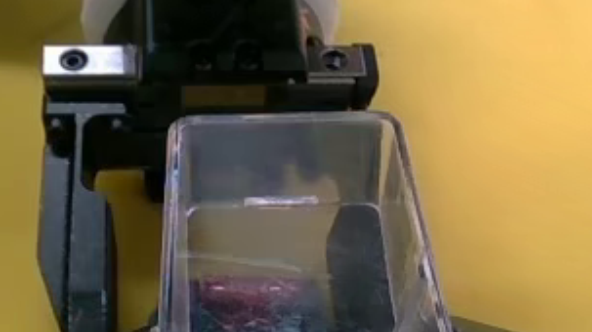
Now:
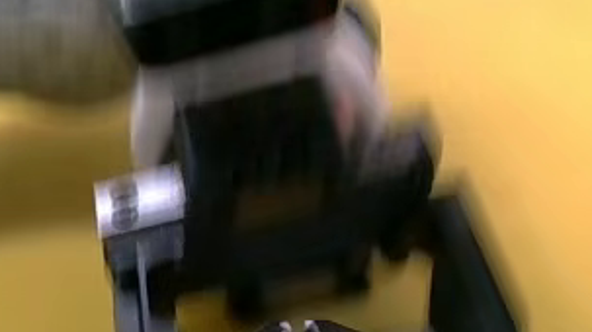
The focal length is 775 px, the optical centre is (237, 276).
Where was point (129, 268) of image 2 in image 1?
[76, 130]
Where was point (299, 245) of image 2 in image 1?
hidden
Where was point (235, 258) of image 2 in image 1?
hidden
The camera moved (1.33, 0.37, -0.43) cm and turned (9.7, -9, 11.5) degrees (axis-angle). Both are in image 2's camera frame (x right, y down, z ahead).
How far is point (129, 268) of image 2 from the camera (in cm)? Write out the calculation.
Match in image 1: (76, 130)
Lens distortion: small
With the camera's turn undone = (76, 130) rotated by (-9.7, 9, -11.5) degrees = (189, 286)
Disparity in x = 189 − 129 = 60 px
Pixels from centre = 189 − 237 = -48 px
Depth = (focal length × move right − pixels from centre × move ahead) ÷ disparity = (775 × 1.33 − (-48) × (-0.43)) ÷ 60 = (1030.75 − 20.64) ÷ 60 = 1010.11 ÷ 60 = 16.8 cm
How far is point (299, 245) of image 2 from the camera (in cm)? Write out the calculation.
Match in image 1: hidden, so can't triangulate
Estimated depth ≈ 18.0 cm
